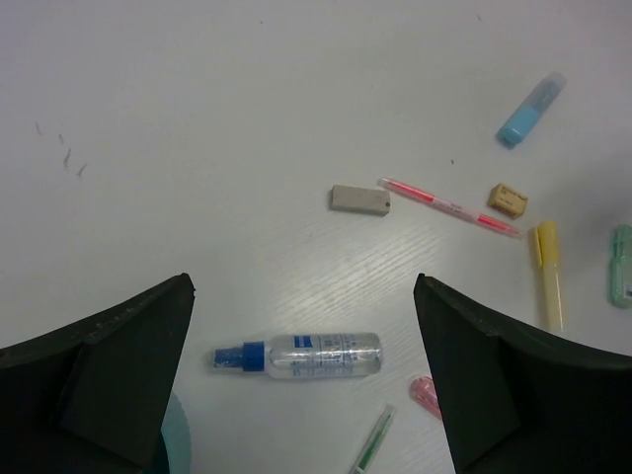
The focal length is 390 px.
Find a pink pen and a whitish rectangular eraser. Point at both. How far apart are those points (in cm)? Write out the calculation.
Pink pen: at (387, 183), depth ≈ 37.9 cm
Whitish rectangular eraser: at (354, 199), depth ≈ 36.0 cm
Difference across the image ≈ 3.9 cm
Depth difference = 37.9 - 36.0 = 1.9 cm
Straight-line distance = √(difference across the image² + depth difference²) = √(3.9² + 1.9²) = 4.3 cm
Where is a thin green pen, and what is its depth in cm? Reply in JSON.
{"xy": [378, 434], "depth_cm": 31.0}
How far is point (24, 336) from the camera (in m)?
0.295
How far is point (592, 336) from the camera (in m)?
0.362
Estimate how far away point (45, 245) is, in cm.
31.7
